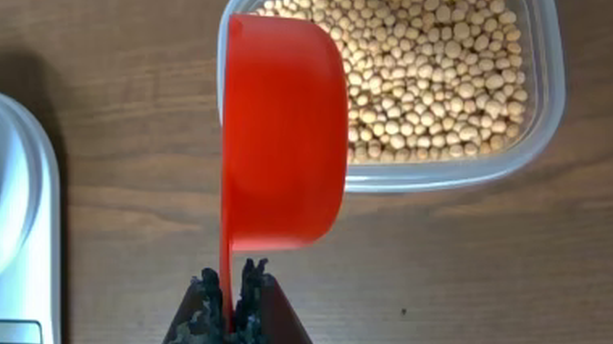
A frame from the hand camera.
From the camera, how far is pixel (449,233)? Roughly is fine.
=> 13 inches
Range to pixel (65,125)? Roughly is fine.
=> 14 inches
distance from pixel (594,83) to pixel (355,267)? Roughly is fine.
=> 7 inches
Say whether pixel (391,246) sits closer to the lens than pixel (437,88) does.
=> no
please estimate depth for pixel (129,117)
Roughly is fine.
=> 14 inches
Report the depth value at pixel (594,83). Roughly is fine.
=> 12 inches
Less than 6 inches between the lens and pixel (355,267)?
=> no
